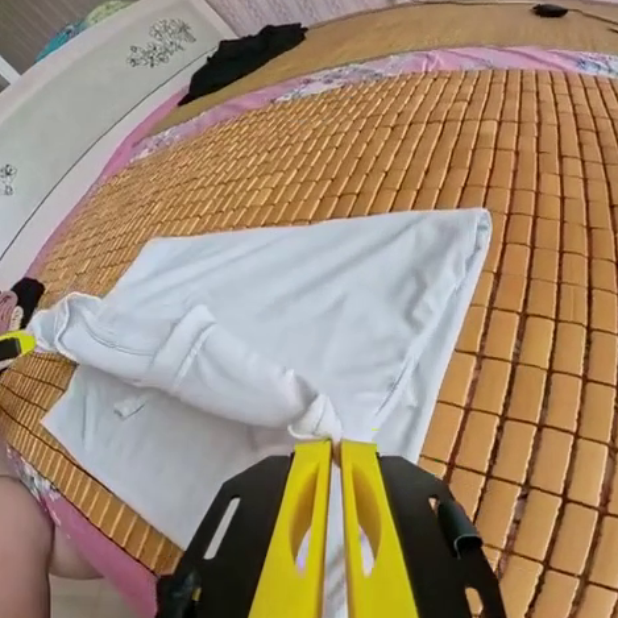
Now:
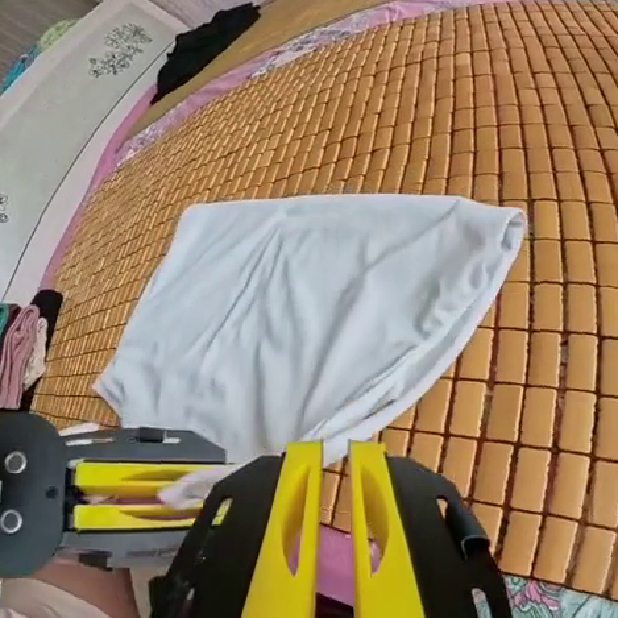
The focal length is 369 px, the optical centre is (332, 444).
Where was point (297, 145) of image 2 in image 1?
[295, 189]
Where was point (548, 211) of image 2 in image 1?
[542, 331]
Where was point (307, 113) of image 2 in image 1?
[315, 156]
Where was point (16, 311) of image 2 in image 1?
out of view
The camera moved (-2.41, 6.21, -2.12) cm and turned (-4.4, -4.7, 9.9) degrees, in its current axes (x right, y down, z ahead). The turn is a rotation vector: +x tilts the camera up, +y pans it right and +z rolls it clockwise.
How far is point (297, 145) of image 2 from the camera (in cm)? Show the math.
In image 1: (295, 189)
Lens distortion: too large to triangulate
Estimated depth ≈ 40.5 cm
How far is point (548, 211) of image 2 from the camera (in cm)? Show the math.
In image 1: (542, 331)
Lens distortion: too large to triangulate
Estimated depth ≈ 22.5 cm
